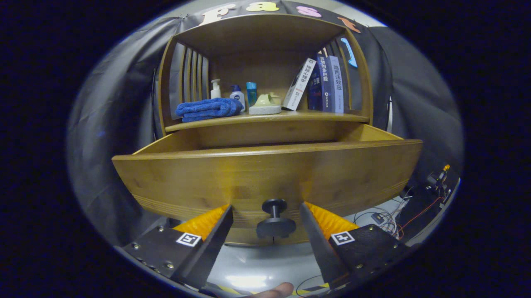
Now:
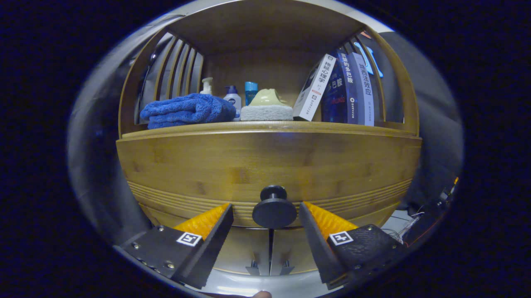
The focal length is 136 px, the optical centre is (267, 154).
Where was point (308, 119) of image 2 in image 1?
[294, 109]
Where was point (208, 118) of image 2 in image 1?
[228, 113]
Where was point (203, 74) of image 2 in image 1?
[210, 74]
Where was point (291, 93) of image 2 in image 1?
[283, 88]
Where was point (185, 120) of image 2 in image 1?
[214, 115]
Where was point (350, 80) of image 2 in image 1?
[325, 79]
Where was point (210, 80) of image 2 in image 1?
[218, 81]
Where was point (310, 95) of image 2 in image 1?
[294, 92]
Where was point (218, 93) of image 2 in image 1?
[225, 90]
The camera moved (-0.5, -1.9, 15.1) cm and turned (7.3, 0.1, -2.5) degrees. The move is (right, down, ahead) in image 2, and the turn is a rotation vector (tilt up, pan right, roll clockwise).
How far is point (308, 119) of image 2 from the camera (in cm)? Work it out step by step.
Same point in image 1: (294, 109)
Lens distortion: too large to triangulate
Depth ~ 30.6 cm
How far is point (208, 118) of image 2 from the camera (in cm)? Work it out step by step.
Same point in image 1: (228, 113)
Lens distortion: too large to triangulate
Depth ~ 19.1 cm
